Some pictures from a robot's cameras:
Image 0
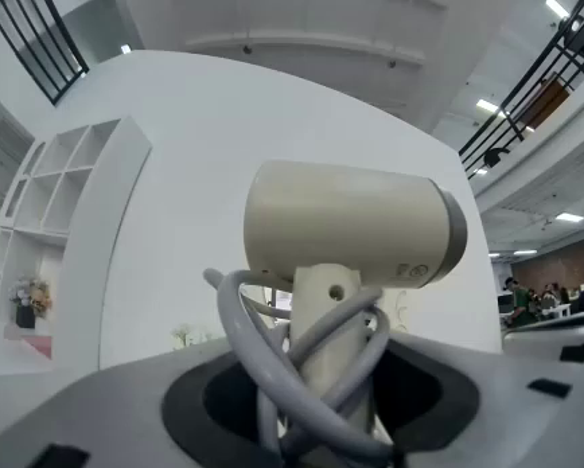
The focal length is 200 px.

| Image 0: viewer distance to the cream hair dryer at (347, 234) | 0.10 metres |
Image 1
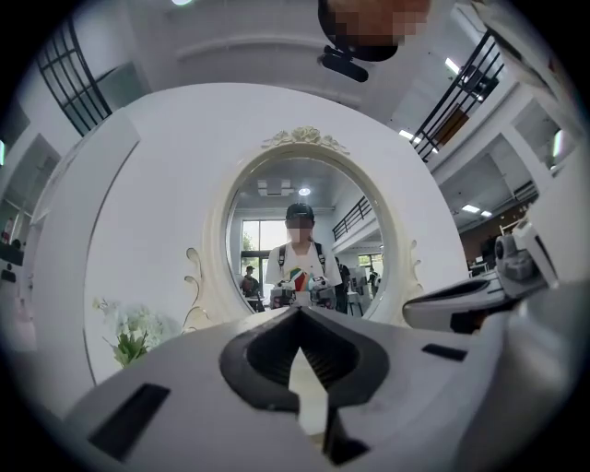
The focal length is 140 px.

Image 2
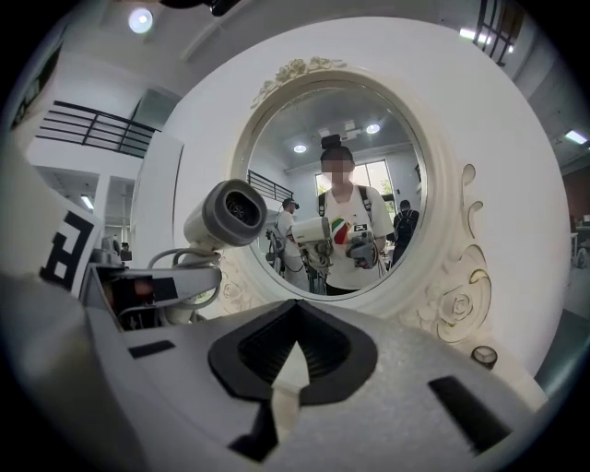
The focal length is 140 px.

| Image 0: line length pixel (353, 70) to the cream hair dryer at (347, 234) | 4.51 metres |
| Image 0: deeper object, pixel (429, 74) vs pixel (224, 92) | pixel (429, 74) |
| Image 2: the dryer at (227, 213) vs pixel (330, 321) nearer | pixel (330, 321) |
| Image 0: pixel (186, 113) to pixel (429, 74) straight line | 4.44 metres |
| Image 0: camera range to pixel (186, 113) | 1.10 metres |
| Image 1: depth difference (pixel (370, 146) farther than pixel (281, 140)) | 0.13 metres |
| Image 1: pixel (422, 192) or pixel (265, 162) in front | pixel (265, 162) |
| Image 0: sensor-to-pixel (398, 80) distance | 3.05 metres |
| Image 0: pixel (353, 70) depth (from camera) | 3.13 metres |
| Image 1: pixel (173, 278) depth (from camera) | 0.25 metres |
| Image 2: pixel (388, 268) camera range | 0.22 metres |
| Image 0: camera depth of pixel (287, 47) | 3.04 metres |
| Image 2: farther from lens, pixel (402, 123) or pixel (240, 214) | pixel (402, 123) |
